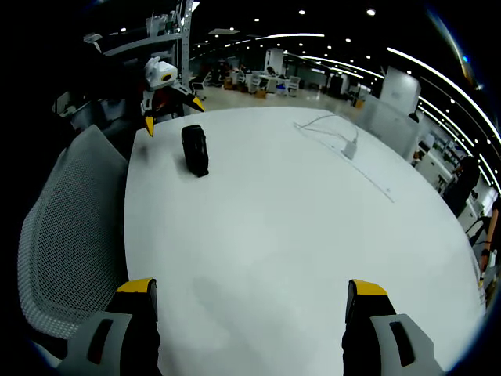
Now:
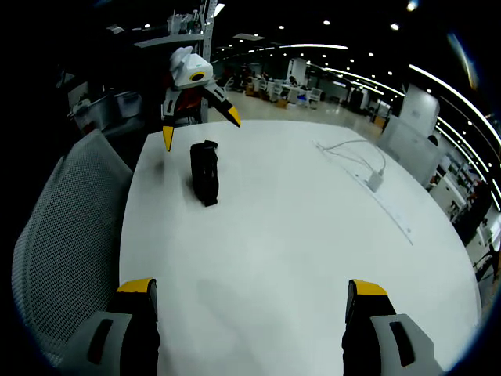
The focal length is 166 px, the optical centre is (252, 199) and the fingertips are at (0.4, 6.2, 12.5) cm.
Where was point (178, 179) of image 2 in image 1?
[171, 159]
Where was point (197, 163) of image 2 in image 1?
[188, 142]
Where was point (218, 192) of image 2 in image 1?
[208, 165]
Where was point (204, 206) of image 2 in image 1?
[197, 177]
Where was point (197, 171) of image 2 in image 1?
[189, 148]
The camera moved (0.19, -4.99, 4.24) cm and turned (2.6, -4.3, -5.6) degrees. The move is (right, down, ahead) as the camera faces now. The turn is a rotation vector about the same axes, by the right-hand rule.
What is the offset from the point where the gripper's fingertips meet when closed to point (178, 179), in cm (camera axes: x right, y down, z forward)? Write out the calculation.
Match in image 1: (171, 159)
Lens distortion: too large to triangulate
Depth ~ 31.1 cm
Right of the camera ~ -15.1 cm
Down from the camera ~ -4.1 cm
From the fingertips = (right, down, depth) - fingertips = (-15.1, -4.1, 31.1) - (0.4, 6.2, 12.5) = (-15.5, -10.3, 18.6) cm
Would the fingertips close on that exact spot? no
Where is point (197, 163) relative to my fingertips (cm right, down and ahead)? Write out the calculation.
Match in image 1: (188, 142)
Lens distortion: too large to triangulate
Depth ~ 27.2 cm
Right of the camera ~ -9.5 cm
Down from the camera ~ -6.3 cm
From the fingertips = (right, down, depth) - fingertips = (-9.5, -6.3, 27.2) - (0.4, 6.2, 12.5) = (-9.9, -12.5, 14.7) cm
Would the fingertips close on that exact spot? no
